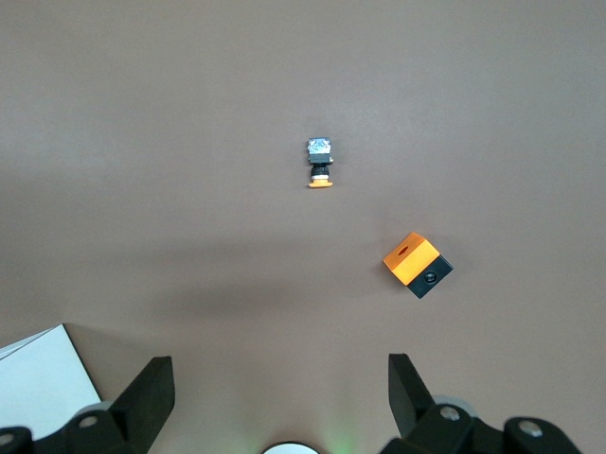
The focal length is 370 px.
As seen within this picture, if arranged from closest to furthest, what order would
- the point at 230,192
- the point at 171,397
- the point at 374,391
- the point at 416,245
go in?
the point at 171,397, the point at 416,245, the point at 230,192, the point at 374,391

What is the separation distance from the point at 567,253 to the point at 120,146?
779 mm

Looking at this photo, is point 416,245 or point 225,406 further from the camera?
point 225,406

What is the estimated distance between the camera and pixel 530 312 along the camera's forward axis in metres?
0.637

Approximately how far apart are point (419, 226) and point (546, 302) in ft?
0.866

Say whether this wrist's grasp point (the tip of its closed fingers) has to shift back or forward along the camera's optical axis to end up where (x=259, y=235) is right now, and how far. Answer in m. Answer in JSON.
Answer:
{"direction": "forward", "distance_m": 0.464}

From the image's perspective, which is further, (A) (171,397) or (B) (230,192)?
(B) (230,192)

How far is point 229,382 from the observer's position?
67.1cm

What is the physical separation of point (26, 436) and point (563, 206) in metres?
0.726

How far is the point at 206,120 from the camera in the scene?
60.0cm

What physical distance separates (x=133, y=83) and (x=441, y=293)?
62.8cm

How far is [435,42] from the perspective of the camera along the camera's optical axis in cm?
57.3

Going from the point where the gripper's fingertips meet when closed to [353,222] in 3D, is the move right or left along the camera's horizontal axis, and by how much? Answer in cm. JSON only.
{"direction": "right", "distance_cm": 9.3}

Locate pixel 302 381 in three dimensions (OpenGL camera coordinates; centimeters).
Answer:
(-0.5, -28.0, -66.8)

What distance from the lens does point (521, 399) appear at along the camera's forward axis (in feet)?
2.176

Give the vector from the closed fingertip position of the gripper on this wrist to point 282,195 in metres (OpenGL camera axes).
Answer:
(-0.027, 0.115, -0.452)

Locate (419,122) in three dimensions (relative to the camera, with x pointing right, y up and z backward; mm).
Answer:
(186, 172, -593)

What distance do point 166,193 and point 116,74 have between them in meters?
0.207

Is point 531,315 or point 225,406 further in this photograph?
point 225,406

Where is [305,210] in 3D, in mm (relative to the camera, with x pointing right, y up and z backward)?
(0, 30, -619)

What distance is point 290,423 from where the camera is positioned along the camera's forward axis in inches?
26.83

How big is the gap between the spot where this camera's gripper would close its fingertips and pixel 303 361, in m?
0.530

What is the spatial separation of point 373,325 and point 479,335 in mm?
189

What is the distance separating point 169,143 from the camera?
0.608m

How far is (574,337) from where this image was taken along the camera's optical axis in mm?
643

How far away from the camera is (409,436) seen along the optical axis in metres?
0.088

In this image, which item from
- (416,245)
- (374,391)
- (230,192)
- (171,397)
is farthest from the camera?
(374,391)
